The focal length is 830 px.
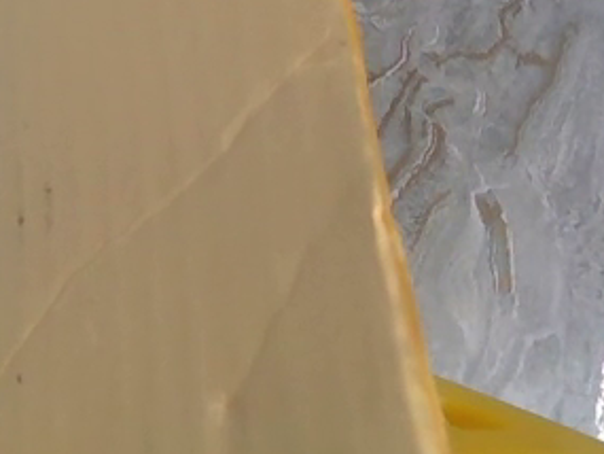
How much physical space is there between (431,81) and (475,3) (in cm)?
2.9

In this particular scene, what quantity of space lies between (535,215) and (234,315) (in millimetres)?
151

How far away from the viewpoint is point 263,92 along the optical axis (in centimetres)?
7.5

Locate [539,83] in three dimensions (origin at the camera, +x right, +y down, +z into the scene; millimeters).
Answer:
(60, -37, 220)

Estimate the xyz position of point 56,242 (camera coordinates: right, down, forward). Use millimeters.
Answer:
(-21, 1, 70)

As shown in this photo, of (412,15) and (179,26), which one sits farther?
(412,15)

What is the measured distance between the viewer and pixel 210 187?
2.80 inches

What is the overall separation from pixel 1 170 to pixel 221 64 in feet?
0.07

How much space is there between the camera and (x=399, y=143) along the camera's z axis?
20.5 centimetres

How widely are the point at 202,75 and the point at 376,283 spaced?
0.02 metres

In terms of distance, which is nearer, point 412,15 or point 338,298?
point 338,298

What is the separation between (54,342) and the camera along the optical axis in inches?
2.66

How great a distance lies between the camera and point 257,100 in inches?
2.94

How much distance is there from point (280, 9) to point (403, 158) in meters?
0.13

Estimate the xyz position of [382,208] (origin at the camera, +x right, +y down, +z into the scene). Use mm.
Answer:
(7, -2, 75)

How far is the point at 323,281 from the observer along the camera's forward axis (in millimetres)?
70

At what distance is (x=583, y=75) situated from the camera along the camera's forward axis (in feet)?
0.73

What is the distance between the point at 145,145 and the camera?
72 mm

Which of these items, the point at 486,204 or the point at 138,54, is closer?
the point at 138,54

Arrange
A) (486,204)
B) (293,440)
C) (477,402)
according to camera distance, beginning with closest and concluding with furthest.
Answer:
(293,440)
(477,402)
(486,204)

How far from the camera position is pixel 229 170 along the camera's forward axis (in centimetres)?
7.2

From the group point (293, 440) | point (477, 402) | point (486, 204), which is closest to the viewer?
point (293, 440)

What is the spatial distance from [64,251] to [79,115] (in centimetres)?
1.3
